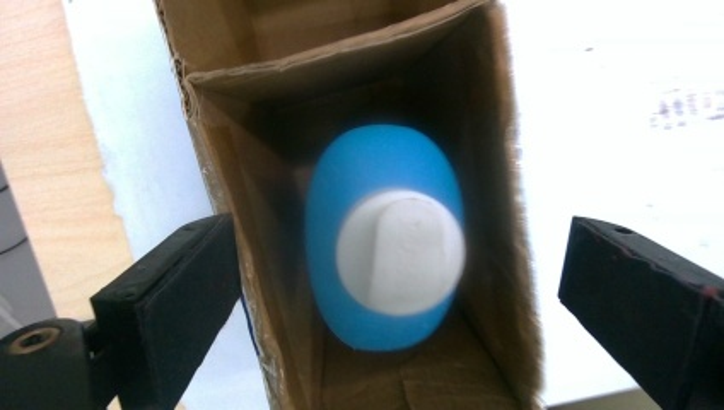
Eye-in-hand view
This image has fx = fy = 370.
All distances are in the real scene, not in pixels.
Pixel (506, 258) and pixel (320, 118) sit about 7.3 inches from each other.
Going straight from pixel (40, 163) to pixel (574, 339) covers 18.8 inches.
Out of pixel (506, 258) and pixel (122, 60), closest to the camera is pixel (506, 258).
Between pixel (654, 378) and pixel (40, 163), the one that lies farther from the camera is pixel (40, 163).
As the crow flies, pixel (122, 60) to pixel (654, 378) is 13.6 inches.
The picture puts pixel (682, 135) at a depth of 12.0 inches.
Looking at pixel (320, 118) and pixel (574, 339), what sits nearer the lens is pixel (320, 118).
